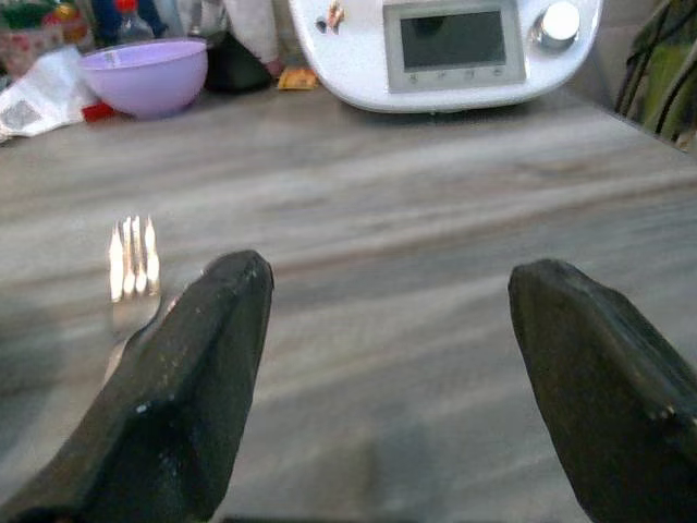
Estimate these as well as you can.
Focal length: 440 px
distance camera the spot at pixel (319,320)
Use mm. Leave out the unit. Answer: 208
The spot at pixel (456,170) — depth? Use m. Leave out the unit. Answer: 0.328
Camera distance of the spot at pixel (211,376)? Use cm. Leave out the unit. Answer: 6.5
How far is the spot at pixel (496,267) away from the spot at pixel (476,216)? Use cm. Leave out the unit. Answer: 5.2
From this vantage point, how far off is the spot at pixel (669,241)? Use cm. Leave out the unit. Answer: 23.7
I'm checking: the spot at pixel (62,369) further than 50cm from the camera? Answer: No
